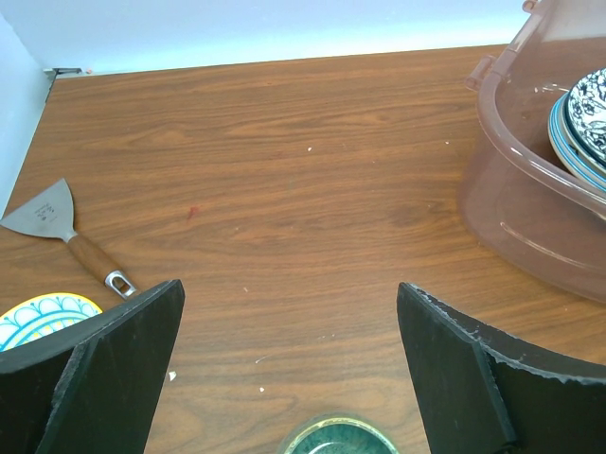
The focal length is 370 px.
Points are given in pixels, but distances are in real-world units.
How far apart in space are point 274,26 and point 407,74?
8.99 inches

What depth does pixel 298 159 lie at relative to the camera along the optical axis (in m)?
0.494

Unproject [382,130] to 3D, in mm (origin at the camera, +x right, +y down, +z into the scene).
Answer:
(103, -142, 522)

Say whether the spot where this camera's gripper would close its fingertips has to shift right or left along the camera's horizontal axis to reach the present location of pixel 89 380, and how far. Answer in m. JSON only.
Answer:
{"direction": "left", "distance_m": 0.042}

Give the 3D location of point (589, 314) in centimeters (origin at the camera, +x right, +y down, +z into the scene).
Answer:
(29.2, 8.8, 38.0)

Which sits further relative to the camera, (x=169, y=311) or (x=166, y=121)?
(x=166, y=121)

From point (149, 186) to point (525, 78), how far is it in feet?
1.925

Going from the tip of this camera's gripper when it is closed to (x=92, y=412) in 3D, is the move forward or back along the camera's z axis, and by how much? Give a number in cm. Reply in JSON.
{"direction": "back", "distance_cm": 6.3}

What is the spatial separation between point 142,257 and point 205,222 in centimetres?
8.1

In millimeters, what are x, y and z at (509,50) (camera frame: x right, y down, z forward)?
(195, -174, 354)

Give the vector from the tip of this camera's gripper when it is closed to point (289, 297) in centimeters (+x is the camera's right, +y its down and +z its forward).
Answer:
(-1.3, 4.7, 24.4)

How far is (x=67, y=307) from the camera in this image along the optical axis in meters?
0.343

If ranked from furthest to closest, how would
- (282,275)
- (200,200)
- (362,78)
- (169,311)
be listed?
1. (362,78)
2. (200,200)
3. (282,275)
4. (169,311)

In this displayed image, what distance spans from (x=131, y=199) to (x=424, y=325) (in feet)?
1.441

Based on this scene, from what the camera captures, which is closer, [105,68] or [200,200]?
[200,200]

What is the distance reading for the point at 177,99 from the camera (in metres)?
0.560

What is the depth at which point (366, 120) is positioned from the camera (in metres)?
0.532

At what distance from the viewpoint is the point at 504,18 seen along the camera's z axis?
62.5cm

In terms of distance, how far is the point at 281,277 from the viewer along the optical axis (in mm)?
404

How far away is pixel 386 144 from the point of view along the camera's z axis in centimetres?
50.8

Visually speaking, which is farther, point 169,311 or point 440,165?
point 440,165

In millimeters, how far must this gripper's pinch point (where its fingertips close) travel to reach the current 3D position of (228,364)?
243

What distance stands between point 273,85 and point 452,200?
1.060 ft

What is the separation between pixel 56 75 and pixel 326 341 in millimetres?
623

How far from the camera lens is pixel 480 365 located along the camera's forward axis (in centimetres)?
7.8

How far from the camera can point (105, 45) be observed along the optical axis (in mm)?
587

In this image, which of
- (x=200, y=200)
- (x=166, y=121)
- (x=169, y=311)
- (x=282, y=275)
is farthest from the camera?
(x=166, y=121)
